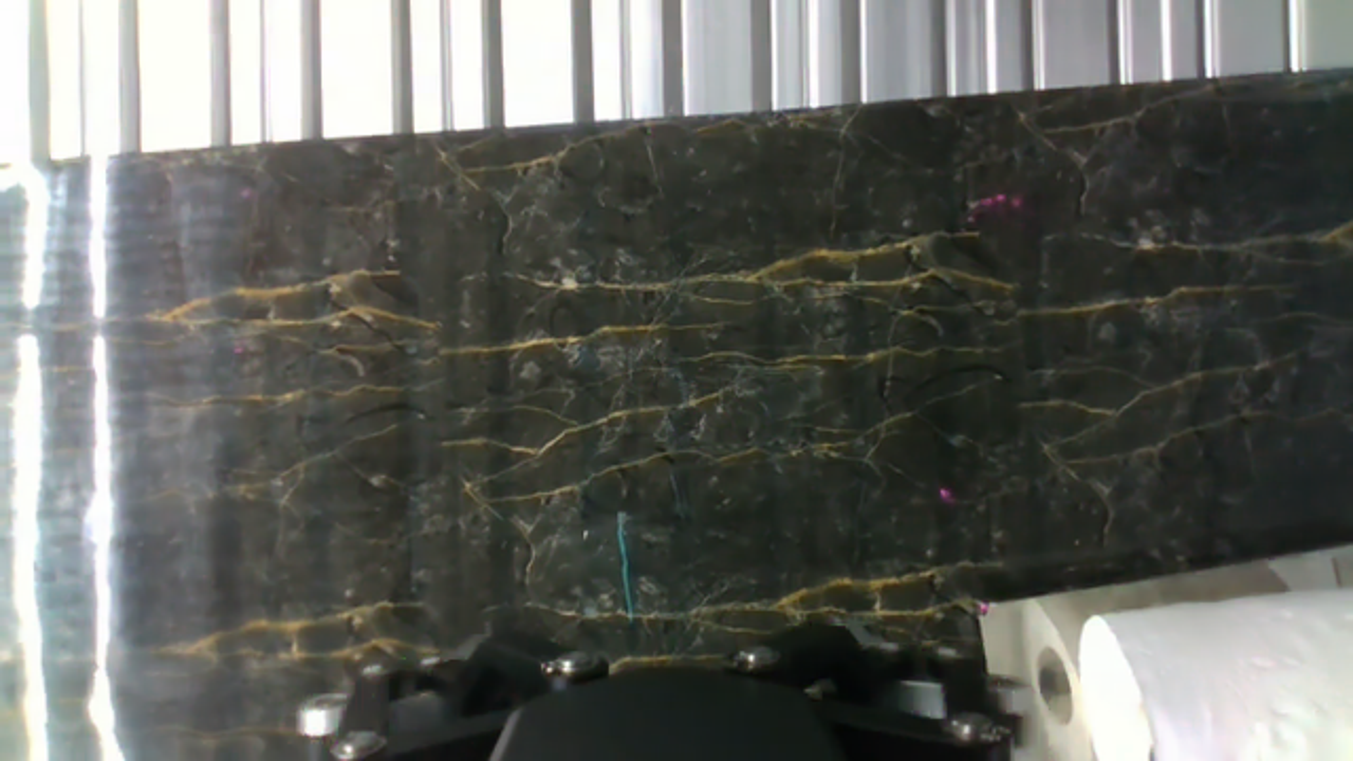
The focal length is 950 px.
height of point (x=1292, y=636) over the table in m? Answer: Its height is 0.085 meters.
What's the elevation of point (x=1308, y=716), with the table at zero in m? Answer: It's 0.112 meters up.
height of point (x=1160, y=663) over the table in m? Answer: Its height is 0.086 meters.
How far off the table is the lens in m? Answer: It's 0.419 meters up.
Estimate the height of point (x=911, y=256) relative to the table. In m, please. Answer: It's 0.000 meters up.
